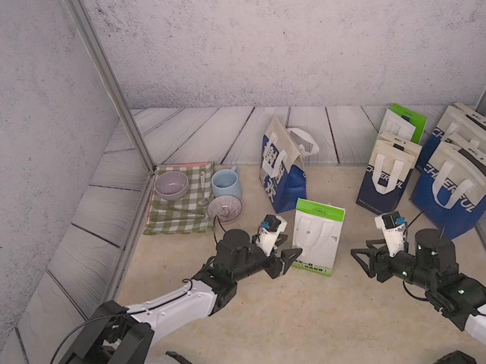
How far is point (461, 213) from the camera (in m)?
0.921
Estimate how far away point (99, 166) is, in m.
0.934
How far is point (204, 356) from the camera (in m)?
0.804
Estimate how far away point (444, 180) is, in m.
0.946
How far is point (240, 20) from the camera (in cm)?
87.4
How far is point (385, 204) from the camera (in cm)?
105.2
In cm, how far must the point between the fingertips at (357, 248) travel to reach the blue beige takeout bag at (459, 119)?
57.3
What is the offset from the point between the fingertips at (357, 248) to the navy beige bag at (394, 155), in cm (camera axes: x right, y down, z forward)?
13.5, -24.0, 13.4
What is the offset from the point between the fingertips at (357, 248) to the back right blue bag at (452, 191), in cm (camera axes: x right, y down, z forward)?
32.0, -13.6, 16.9
